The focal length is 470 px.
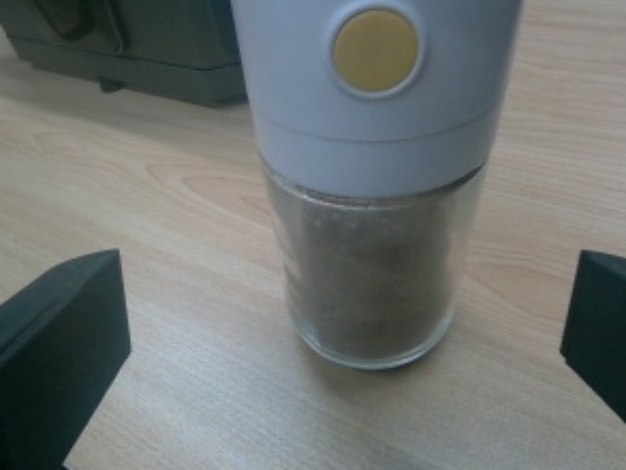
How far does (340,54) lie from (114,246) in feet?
0.521

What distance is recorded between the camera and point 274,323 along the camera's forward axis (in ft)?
0.535

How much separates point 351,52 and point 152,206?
0.166m

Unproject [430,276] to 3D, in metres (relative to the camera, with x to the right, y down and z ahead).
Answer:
(0.029, 0.010, 0.115)

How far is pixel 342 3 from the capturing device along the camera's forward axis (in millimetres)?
66

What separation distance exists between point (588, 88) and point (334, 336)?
21.8 centimetres

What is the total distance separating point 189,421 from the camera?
140 mm

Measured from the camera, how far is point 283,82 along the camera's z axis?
0.261ft

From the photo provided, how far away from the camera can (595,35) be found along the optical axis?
0.986 feet

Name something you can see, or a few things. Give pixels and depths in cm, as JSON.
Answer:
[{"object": "grinder", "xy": [374, 193], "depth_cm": 9.0}]

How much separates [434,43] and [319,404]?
108mm

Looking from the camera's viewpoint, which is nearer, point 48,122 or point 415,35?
point 415,35

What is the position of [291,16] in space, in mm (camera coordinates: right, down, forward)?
(-3, -33, 70)

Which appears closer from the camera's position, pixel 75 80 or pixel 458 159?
pixel 458 159

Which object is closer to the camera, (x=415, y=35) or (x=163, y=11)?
(x=415, y=35)

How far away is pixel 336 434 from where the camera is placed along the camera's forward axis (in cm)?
13.3

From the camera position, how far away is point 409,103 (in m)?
0.076

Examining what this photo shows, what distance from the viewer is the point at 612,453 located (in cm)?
12.3
